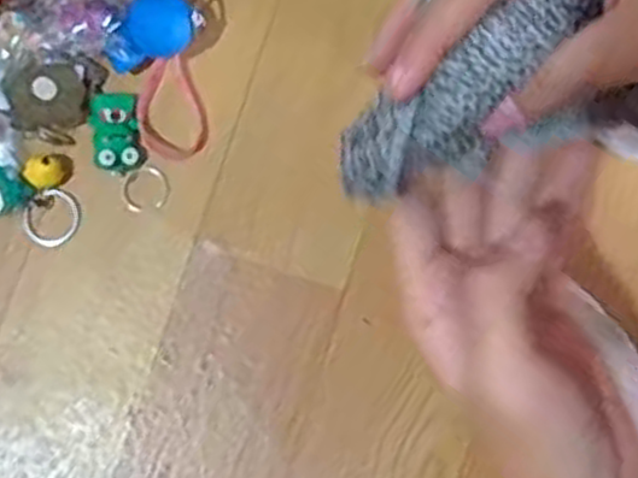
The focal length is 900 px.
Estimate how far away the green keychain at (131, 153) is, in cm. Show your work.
Endpoints: (98, 92), (142, 211)
True size ≈ 6.8 cm
Apparent size = √((142 − 98)² + (211 − 92)²) = 127 px
Depth = focal length × true size ÷ apparent size = 900 × 6.8 ÷ 127 = 48.2 cm
